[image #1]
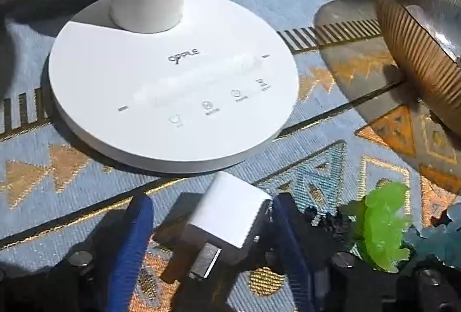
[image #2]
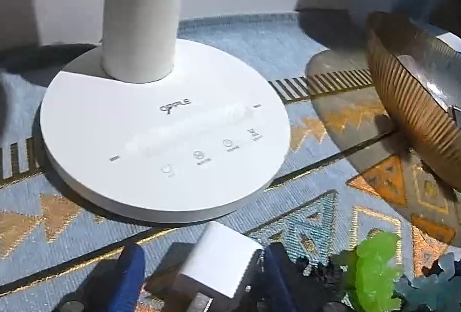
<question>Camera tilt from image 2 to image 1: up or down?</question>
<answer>down</answer>
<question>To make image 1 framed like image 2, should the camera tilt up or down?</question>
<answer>up</answer>
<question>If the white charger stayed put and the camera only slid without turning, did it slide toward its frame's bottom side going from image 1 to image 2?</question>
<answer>no</answer>
